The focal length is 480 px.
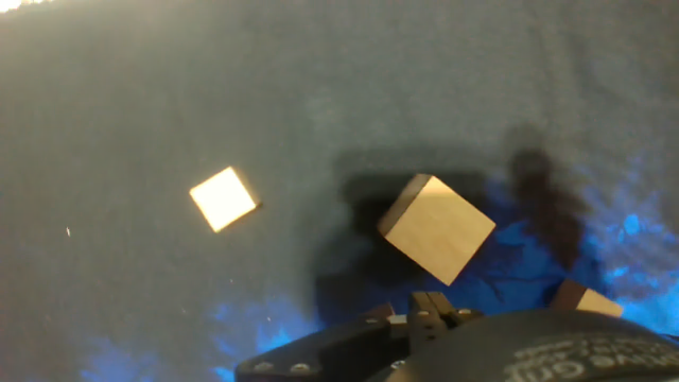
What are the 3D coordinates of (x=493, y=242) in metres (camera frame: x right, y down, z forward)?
(0.106, 0.035, 0.344)

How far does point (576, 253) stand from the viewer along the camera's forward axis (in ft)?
1.14

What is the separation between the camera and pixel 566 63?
337 millimetres

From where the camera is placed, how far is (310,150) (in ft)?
1.09

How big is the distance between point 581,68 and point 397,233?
18.1cm

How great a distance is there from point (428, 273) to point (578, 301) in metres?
0.10

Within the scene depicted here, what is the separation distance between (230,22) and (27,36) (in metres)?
0.13

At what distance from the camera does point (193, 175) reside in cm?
32.9

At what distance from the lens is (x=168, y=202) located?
33.0 centimetres

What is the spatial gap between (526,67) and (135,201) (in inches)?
11.23

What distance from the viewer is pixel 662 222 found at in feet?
1.15

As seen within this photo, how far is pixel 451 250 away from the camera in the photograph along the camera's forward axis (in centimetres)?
29.3

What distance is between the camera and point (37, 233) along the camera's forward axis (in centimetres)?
32.7

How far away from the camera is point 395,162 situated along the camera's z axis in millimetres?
336

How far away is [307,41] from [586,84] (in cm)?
19.7

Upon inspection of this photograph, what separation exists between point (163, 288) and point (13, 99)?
0.525ft

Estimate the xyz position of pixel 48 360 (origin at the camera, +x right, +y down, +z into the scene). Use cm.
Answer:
(-20.8, 11.6, 33.5)

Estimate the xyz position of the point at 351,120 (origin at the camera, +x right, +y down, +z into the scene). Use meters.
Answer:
(0.004, -0.050, 0.332)
